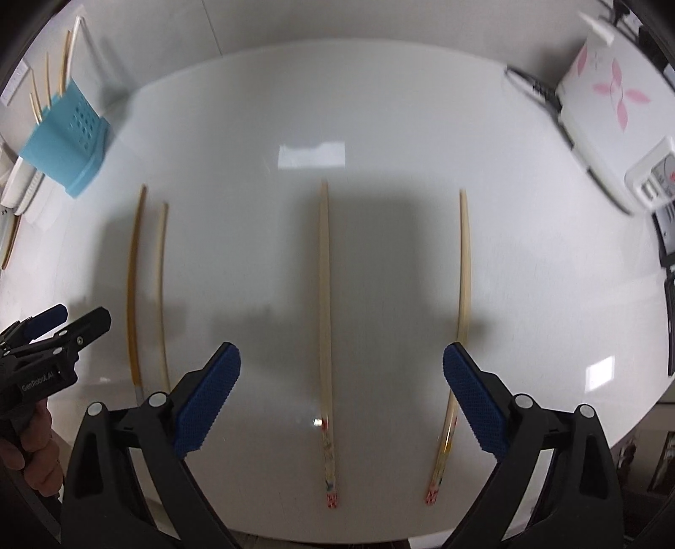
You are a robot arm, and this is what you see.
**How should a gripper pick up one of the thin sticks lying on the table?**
Close the jaws gently around the middle of the stick so it stays balanced and doesn't roll away.

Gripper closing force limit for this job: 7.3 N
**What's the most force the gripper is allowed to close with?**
7.3 N

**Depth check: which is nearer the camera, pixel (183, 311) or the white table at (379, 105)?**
Pixel (183, 311).

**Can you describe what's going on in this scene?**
Several long, thin sticks that look like chopsticks are laid out on a glossy tabletop, with gripper jaws reaching in from the bottom edge. A holder with more sticks stands at the upper left, and an appliance with a floral pattern sits at the upper right. Another gripper and part of a hand are visible at the left edge.

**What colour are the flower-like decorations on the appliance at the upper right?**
Pink

